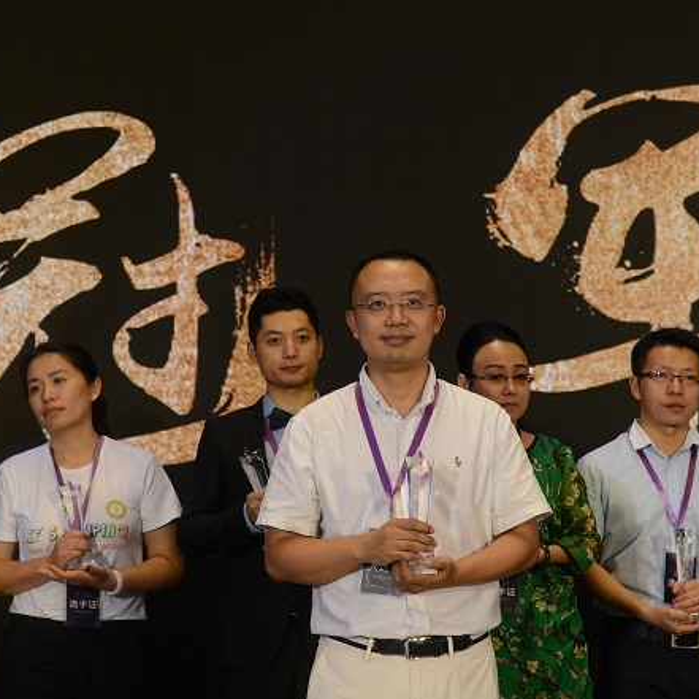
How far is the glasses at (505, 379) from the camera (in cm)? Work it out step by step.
Edge pixels: (468, 378), (533, 380)
True size ≈ 14.7 cm
Size in pixels = sqrt((533 - 468)^2 + (380 - 378)^2) = 65 px
Focal length ≈ 2270 px
Depth = focal length * true size / size in pixels = 2270 * 14.7 / 65 = 513.4 cm
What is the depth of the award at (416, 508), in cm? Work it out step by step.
Edge pixels: (410, 456), (414, 572)
True size ≈ 20.8 cm
Size in pixels = sqrt((414 - 410)^2 + (572 - 456)^2) = 116 px
Depth = focal length * true size / size in pixels = 2270 * 20.8 / 116 = 407.0 cm
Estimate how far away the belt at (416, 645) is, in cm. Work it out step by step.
Edge pixels: (321, 637), (491, 633)
True size ≈ 31.7 cm
Size in pixels = sqrt((491 - 321)^2 + (637 - 633)^2) = 170 px
Depth = focal length * true size / size in pixels = 2270 * 31.7 / 170 = 423.3 cm
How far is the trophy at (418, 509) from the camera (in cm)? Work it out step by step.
Edge pixels: (410, 456), (415, 572)
True size ≈ 20.9 cm
Size in pixels = sqrt((415 - 410)^2 + (572 - 456)^2) = 116 px
Depth = focal length * true size / size in pixels = 2270 * 20.9 / 116 = 409.0 cm
